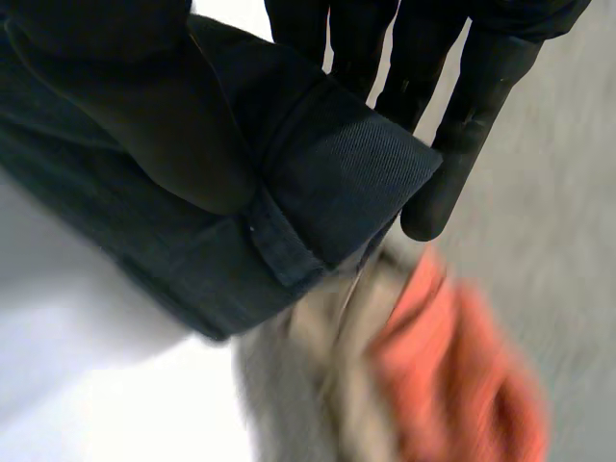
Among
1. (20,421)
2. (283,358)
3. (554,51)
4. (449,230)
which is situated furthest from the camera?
(449,230)

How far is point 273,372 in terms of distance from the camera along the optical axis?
286mm

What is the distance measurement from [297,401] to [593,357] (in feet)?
1.74

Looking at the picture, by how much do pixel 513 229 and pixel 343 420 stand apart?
1.465 ft

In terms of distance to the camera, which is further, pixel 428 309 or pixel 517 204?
pixel 517 204

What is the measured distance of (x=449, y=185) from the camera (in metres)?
0.13

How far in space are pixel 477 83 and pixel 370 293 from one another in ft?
0.56

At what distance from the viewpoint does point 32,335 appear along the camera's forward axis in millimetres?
175

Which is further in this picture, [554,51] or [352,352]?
[554,51]

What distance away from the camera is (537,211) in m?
0.56

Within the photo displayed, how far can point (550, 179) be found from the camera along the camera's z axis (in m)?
0.54

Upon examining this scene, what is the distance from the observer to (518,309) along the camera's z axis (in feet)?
1.95

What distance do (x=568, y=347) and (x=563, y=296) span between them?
0.273 feet

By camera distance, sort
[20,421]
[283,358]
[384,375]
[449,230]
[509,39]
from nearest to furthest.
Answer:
1. [509,39]
2. [20,421]
3. [384,375]
4. [283,358]
5. [449,230]

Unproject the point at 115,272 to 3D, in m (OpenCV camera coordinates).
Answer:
(-0.110, 0.026, 0.220)

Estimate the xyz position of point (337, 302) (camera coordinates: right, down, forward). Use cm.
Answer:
(2.4, 5.5, 27.8)

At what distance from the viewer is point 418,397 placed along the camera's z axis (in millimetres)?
232

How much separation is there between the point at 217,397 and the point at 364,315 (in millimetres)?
118

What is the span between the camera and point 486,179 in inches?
22.63

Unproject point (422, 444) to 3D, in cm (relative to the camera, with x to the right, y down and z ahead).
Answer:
(7.2, 13.3, 23.1)

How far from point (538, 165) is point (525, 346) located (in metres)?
0.29

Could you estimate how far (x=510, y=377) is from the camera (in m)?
0.21
